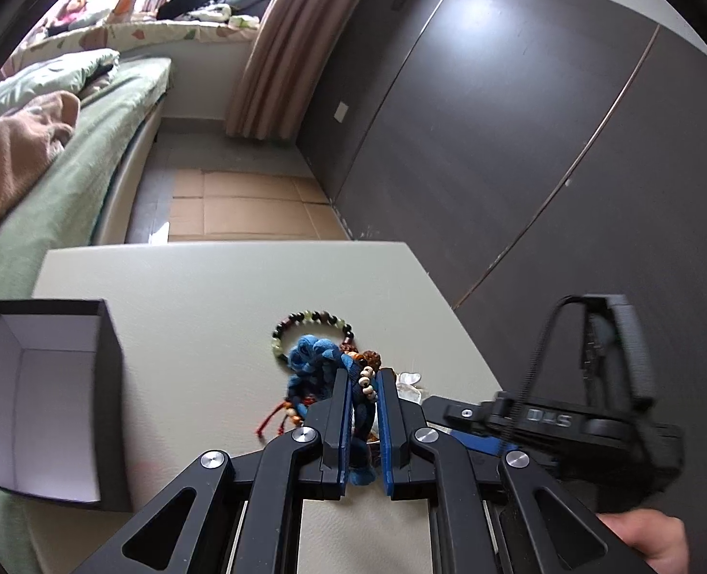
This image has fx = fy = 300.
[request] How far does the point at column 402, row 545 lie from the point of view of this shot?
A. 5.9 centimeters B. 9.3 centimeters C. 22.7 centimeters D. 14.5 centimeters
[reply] D
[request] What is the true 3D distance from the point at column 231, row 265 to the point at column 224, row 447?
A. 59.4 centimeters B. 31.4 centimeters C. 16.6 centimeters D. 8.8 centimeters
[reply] C
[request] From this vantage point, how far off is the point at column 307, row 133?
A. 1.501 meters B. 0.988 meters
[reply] A
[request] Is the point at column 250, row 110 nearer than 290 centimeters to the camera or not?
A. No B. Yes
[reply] B
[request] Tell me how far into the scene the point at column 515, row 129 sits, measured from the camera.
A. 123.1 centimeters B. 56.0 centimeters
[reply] B
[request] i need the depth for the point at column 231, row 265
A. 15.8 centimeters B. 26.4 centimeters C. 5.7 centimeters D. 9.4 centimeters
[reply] B
